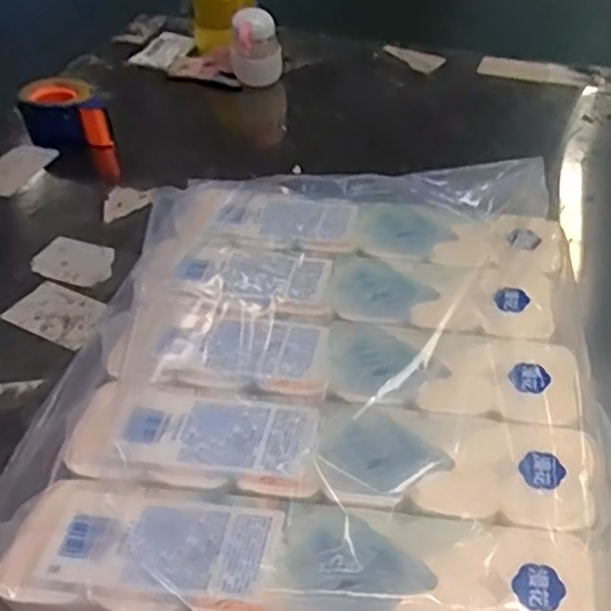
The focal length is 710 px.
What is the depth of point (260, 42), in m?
1.168
